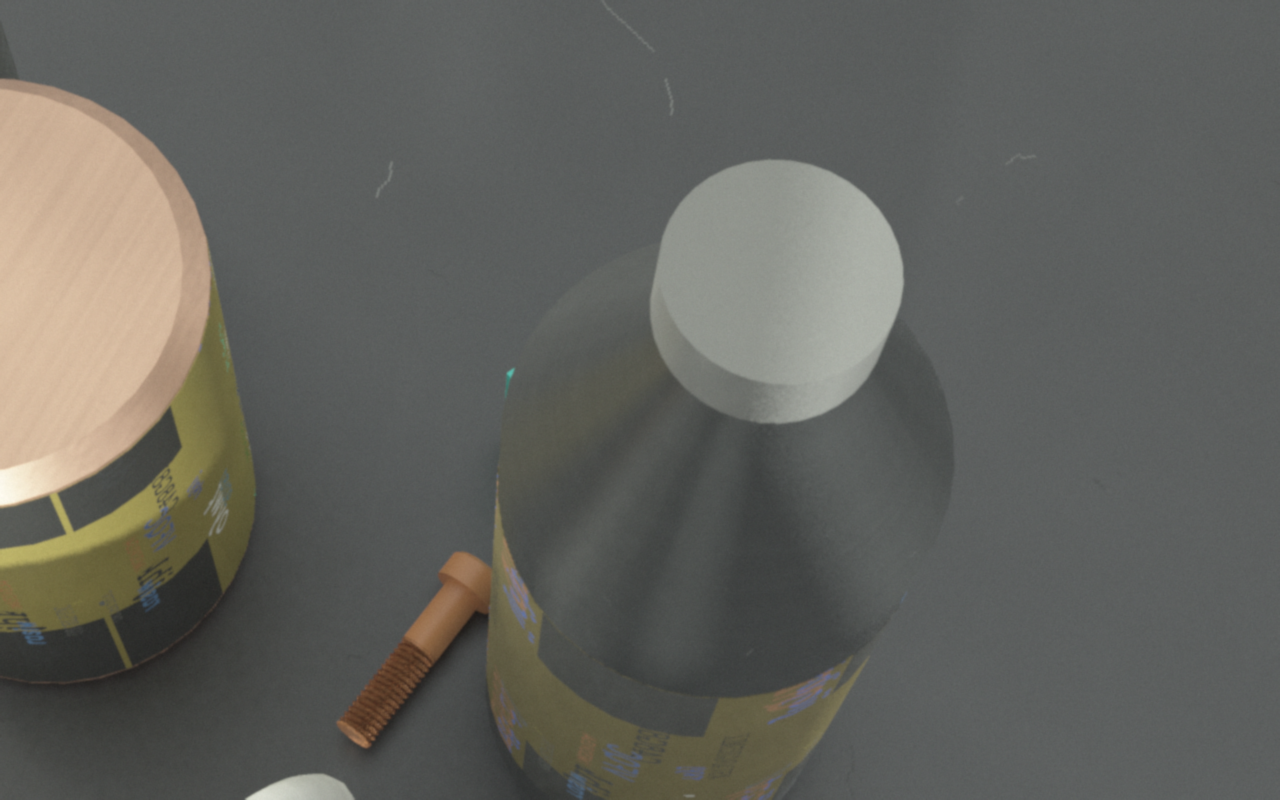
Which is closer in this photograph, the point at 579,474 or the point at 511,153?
the point at 579,474

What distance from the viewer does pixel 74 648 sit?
17.79 inches

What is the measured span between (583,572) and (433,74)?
0.694 ft

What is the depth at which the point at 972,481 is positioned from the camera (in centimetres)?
50.5

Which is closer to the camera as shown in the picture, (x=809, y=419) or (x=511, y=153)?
(x=809, y=419)

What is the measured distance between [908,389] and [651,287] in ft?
0.128

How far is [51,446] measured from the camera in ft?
1.238

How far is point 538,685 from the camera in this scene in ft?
1.317

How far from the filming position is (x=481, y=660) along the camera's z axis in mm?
484

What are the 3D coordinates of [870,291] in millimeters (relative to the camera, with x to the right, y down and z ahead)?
(28, -13, 302)

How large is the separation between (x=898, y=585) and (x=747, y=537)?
31 mm

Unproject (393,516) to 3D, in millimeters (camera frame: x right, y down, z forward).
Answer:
(-49, 23, 493)

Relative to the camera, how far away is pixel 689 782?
0.415 metres

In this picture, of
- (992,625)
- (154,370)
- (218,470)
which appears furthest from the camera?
(992,625)

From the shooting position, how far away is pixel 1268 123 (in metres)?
0.540

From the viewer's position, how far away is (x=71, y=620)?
0.436m

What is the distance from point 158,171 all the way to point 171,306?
2.4 cm
